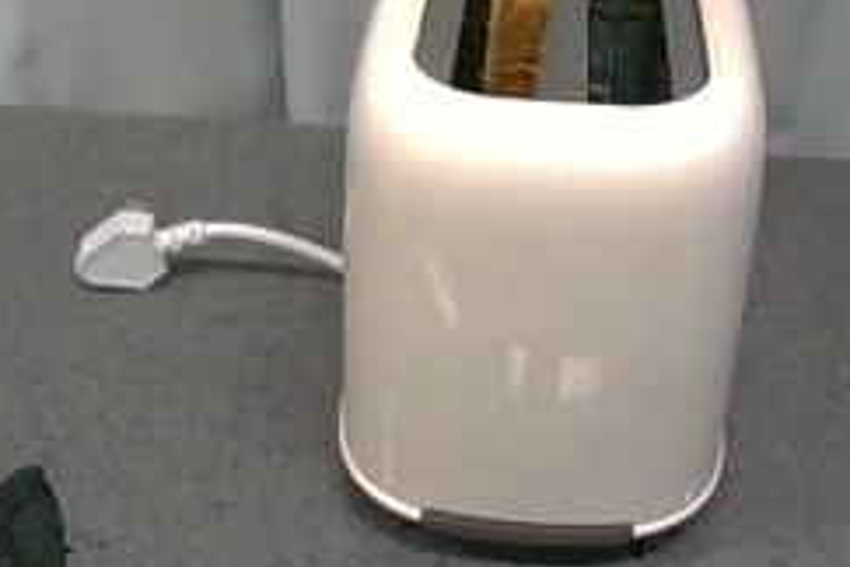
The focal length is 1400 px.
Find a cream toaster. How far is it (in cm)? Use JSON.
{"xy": [554, 229], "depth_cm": 39.9}
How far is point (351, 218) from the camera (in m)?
0.427
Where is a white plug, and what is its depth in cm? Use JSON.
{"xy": [124, 250], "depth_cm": 58.3}
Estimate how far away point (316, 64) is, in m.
0.707
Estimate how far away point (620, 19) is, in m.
0.518
